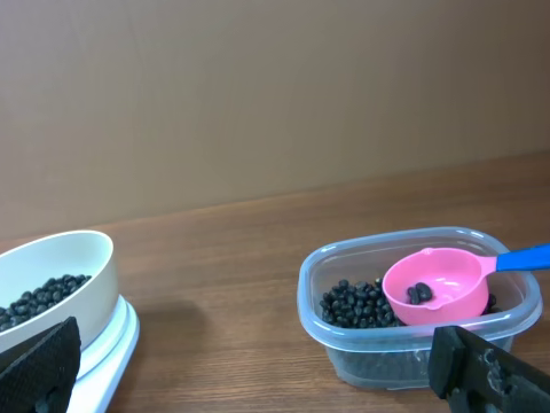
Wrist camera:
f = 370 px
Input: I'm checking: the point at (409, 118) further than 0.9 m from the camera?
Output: no
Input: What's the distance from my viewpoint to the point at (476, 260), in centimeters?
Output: 28.5 cm
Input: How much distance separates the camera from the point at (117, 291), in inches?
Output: 13.9 in
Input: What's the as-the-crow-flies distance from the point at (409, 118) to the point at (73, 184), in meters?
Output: 0.576 m
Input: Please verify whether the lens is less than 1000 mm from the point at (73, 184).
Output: yes
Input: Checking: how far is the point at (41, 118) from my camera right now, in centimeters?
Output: 59.7 cm
